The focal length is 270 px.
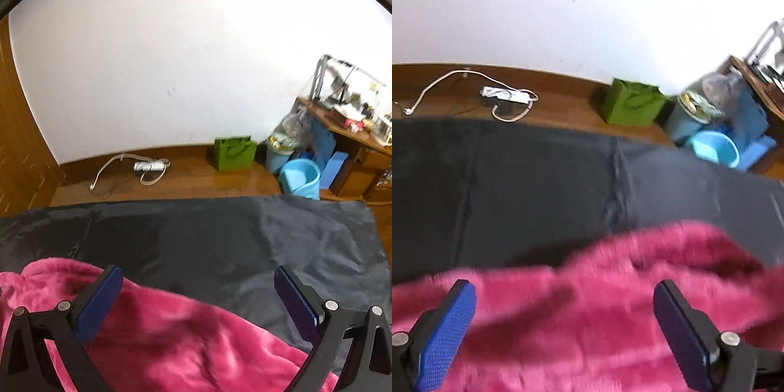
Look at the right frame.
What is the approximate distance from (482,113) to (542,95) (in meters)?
0.358

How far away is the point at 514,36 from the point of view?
42.72 inches

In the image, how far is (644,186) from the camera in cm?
30.2

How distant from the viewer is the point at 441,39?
99.8 centimetres

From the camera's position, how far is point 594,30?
3.650 feet

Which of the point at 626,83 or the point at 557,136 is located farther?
the point at 626,83

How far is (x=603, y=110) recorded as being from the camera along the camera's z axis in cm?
145.6

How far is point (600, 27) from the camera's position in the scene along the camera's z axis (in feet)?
3.608

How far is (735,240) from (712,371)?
292mm

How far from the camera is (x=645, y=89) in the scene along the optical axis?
1356 mm

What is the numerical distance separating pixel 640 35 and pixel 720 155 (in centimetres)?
79.5

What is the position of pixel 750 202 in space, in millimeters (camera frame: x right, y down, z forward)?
(246, 6, 358)

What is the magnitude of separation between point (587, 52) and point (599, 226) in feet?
3.978

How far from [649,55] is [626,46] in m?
0.136

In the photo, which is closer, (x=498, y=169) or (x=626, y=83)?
(x=498, y=169)

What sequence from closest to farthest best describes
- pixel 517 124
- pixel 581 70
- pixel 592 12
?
pixel 517 124
pixel 592 12
pixel 581 70

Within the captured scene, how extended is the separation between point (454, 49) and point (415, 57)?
217 millimetres

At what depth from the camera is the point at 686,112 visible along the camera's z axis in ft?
4.493

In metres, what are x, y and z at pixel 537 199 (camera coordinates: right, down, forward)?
(-0.047, 0.003, 0.252)

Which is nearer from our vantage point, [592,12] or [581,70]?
[592,12]

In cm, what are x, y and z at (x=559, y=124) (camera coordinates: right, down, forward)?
(-13.9, -36.2, 134.0)

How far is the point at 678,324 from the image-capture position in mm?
84

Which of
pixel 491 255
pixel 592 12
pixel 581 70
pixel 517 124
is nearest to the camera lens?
pixel 491 255
